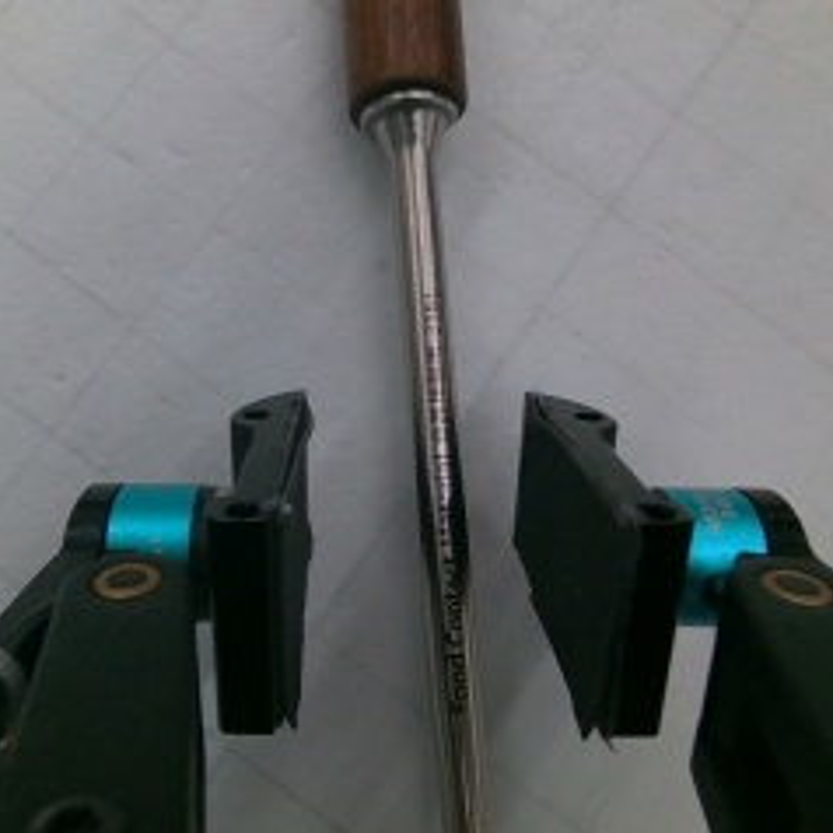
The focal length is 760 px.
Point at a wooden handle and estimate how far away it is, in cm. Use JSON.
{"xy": [386, 43], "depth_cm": 10.3}
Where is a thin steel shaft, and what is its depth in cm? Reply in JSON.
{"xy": [407, 120], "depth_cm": 10.5}
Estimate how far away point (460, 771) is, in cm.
10.0
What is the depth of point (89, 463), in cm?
11.1
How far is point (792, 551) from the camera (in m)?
0.07
